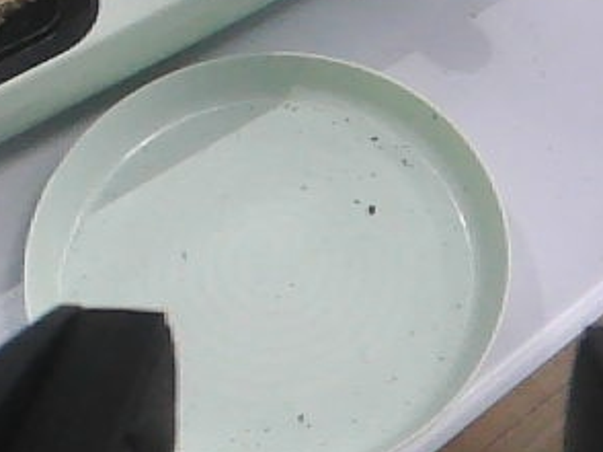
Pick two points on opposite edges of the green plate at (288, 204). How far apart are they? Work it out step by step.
Actual size ≈ 17.9 cm
Edges: (130, 97), (425, 422)
Apparent size = √((425 − 130)² + (422 − 97)²) = 439 px
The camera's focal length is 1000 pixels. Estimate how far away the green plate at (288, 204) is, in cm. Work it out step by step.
Distance = focal length × actual size ÷ apparent size = 1000 × 17.9 ÷ 439 = 40.8 cm
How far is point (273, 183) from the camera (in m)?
0.42
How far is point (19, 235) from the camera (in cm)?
40.9
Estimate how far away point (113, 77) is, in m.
0.41
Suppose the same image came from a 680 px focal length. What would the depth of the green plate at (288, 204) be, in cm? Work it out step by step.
Distance = focal length × actual size ÷ apparent size = 680 × 17.9 ÷ 439 = 27.7 cm
